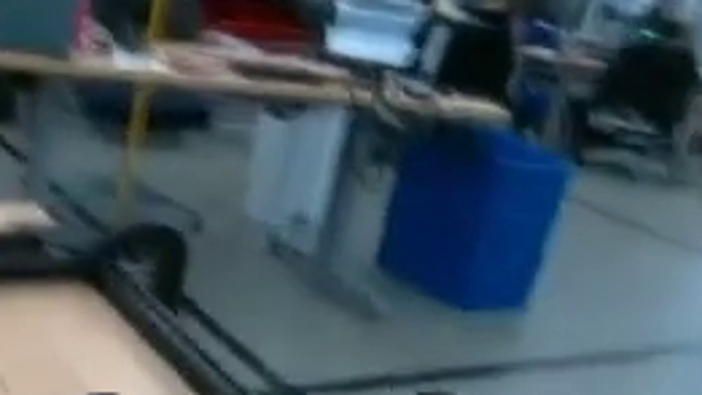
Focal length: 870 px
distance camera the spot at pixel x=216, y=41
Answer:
About 2.95 metres from the camera.
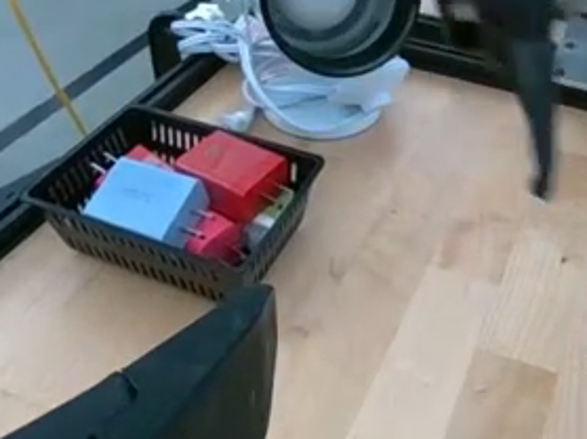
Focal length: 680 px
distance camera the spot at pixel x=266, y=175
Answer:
About 0.42 metres from the camera.
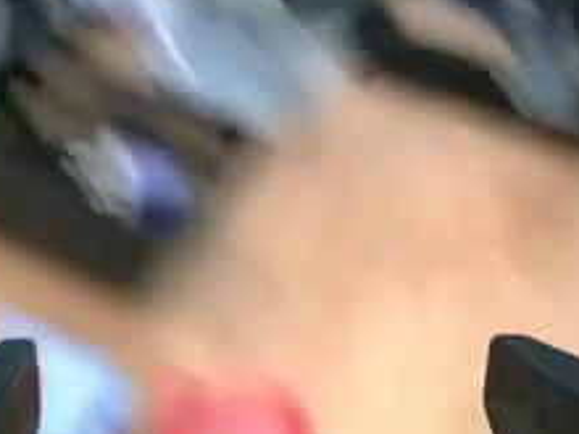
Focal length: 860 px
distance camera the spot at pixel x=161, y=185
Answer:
About 0.42 metres from the camera.
